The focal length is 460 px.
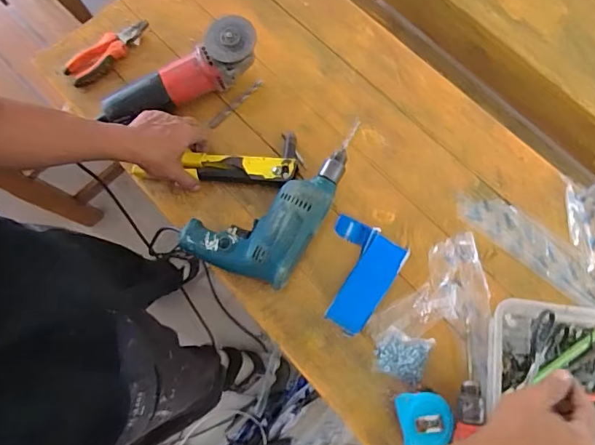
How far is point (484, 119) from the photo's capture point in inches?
27.61

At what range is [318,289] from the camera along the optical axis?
66.1 centimetres

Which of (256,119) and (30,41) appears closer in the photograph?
(256,119)

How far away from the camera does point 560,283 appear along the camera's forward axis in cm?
62.4

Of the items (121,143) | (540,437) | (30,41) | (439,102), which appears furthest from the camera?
(30,41)

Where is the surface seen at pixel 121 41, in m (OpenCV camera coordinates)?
(-0.296, -0.307, 0.781)

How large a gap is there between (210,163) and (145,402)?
350 millimetres

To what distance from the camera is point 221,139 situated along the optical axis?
0.740 meters

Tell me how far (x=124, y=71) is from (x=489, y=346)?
0.707 m

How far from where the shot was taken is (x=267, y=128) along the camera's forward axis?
735mm

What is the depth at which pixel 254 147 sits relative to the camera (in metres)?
0.734

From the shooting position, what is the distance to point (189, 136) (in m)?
0.662

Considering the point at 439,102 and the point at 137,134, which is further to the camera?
the point at 439,102

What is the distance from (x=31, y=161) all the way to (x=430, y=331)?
0.530 meters

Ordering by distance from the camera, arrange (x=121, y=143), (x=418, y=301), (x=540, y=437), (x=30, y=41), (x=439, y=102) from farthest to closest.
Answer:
(x=30, y=41) > (x=439, y=102) > (x=418, y=301) > (x=121, y=143) > (x=540, y=437)

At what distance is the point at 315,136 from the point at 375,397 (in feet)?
1.265

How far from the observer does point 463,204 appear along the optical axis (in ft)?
2.182

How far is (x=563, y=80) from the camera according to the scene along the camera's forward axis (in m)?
0.714

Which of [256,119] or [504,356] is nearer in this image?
[504,356]

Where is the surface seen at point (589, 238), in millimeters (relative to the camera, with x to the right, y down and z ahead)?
(415, 23, 647)

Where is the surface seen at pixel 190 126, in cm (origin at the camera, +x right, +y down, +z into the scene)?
(-15.4, -13.8, 66.9)

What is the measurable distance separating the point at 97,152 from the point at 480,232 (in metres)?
0.519

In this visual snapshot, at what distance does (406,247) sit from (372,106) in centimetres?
23.3
